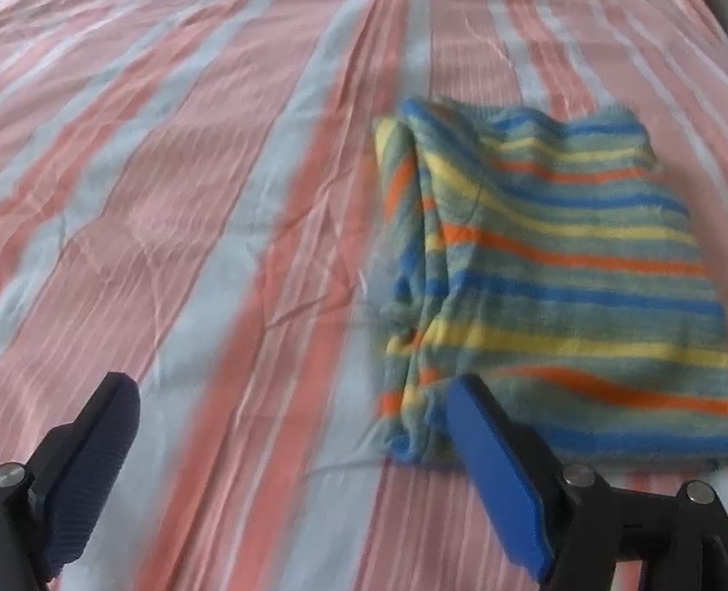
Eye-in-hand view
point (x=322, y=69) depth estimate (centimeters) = 34.0
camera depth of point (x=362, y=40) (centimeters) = 38.1
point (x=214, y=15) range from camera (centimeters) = 41.4
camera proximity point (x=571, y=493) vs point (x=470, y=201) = point (x=571, y=493)
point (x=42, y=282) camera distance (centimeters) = 20.0
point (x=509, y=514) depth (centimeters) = 7.9
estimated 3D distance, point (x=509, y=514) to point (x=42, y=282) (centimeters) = 23.1
